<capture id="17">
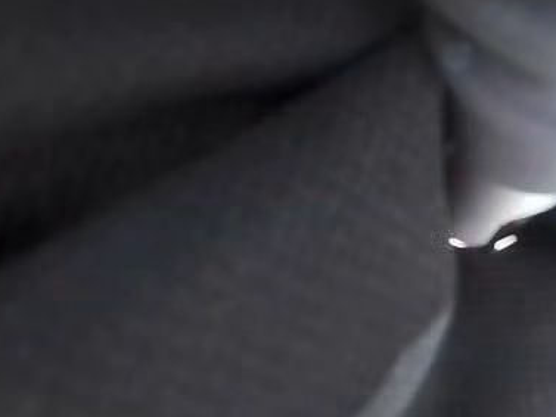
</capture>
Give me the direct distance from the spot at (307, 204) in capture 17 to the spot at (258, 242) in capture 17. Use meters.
0.009 meters
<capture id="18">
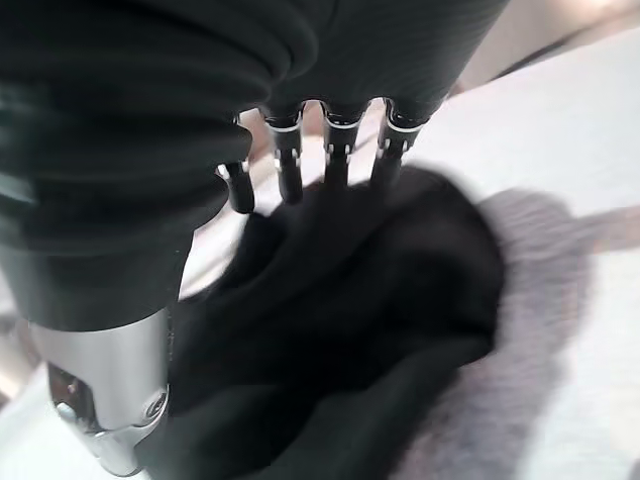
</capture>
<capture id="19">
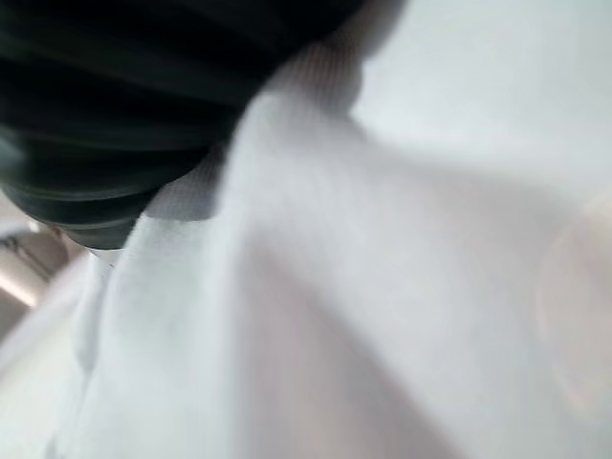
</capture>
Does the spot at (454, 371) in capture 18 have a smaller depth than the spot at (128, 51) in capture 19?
no
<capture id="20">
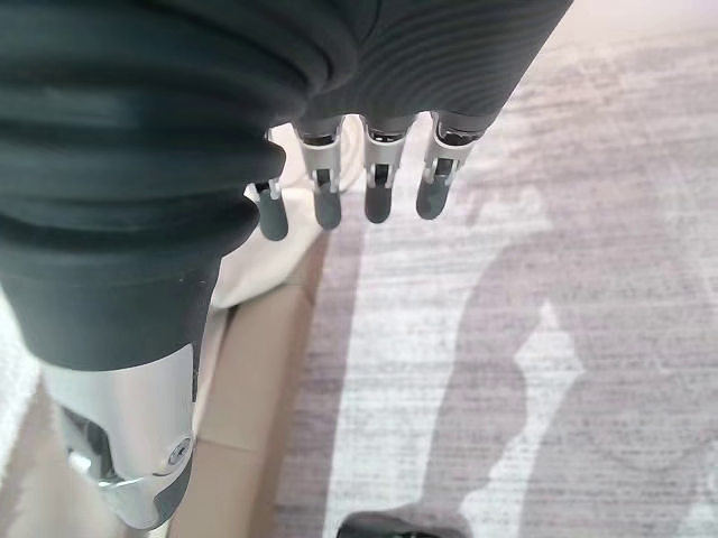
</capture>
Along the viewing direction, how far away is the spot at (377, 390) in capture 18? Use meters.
0.128 meters
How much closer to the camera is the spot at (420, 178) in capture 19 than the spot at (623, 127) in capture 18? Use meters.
0.137 meters
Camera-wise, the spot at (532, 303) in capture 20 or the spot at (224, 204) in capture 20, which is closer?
the spot at (224, 204) in capture 20
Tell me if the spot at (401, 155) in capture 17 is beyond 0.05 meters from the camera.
yes
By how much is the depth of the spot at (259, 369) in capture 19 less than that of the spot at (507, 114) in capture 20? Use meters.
0.920 meters
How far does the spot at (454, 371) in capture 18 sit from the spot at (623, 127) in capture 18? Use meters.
0.191 meters
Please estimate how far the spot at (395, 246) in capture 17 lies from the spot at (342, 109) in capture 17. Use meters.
0.024 meters
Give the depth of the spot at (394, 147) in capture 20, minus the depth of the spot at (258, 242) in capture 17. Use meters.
0.075 meters
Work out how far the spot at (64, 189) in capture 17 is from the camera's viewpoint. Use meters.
0.065 meters
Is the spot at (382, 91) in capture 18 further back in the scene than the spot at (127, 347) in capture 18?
yes
